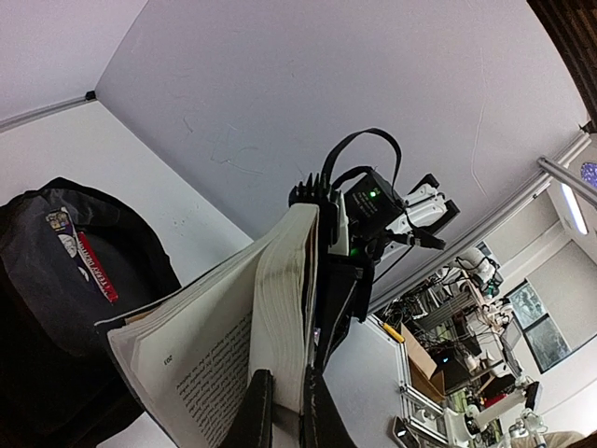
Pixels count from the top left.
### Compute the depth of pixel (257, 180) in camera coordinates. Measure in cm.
roughly 81.4 centimetres

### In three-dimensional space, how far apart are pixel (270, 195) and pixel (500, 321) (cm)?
roughly 272.9 centimetres

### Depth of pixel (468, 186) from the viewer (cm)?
roughly 74.1 centimetres

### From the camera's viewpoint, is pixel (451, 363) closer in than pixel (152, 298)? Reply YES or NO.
NO

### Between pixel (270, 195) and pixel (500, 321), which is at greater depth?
pixel (500, 321)

